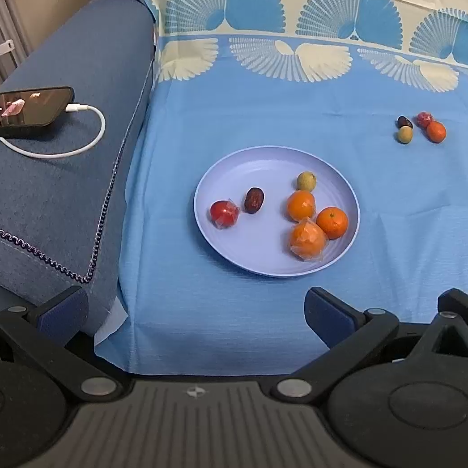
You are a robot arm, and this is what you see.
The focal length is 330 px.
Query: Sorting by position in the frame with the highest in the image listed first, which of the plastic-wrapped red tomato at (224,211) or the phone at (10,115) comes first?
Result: the phone
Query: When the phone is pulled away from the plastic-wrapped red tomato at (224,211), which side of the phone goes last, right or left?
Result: right
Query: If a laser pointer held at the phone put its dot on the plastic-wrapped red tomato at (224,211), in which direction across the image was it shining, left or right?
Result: right
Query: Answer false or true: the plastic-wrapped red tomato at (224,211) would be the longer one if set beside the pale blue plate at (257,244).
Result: false
